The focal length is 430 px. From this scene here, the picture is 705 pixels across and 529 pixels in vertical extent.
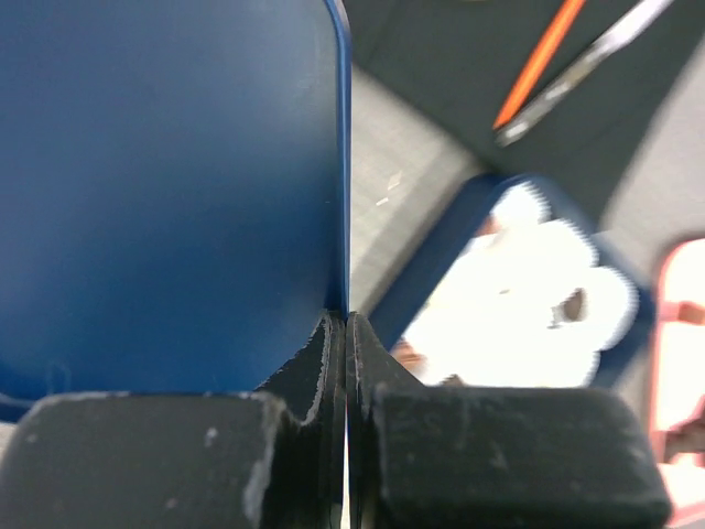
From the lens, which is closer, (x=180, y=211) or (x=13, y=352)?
(x=180, y=211)

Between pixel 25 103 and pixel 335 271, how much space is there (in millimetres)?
115

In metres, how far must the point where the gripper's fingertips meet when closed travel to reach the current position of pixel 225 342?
0.05

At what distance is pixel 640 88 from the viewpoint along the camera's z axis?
0.35 metres

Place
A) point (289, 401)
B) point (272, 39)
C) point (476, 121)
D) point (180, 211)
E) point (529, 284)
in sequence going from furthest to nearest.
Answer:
point (529, 284) → point (476, 121) → point (180, 211) → point (272, 39) → point (289, 401)

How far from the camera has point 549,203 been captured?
0.30m

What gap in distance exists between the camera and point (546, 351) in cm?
35.5

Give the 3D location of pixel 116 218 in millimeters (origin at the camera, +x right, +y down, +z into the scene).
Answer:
(-85, -17, 153)

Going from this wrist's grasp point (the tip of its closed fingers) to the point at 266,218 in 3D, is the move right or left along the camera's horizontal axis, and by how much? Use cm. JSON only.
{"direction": "left", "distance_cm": 2.7}

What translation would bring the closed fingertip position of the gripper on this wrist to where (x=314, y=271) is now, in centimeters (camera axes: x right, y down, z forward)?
(-1.1, -1.6, 0.5)

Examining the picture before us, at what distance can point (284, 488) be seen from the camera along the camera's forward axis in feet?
0.13

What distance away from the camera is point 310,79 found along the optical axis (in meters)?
0.13

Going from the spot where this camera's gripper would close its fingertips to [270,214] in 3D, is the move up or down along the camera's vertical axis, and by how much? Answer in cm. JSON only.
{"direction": "up", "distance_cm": 3.6}

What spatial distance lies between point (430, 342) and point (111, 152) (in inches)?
9.86

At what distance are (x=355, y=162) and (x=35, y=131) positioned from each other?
20.0cm

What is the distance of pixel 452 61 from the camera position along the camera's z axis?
0.30 metres

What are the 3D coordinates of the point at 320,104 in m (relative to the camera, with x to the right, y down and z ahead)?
(-0.011, -0.052, 0.137)

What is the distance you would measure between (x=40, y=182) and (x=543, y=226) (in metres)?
0.31

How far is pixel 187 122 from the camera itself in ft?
0.46

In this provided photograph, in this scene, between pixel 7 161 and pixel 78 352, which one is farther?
pixel 78 352

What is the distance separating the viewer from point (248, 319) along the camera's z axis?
0.16m

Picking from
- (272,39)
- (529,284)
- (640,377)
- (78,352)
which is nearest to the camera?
(272,39)

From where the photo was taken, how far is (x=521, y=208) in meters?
0.32

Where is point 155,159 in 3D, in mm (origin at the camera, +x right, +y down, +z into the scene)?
(-67, -36, 145)

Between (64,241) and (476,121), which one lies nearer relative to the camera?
(64,241)

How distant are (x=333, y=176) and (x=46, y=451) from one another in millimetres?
124

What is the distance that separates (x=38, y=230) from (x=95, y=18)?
7.6cm
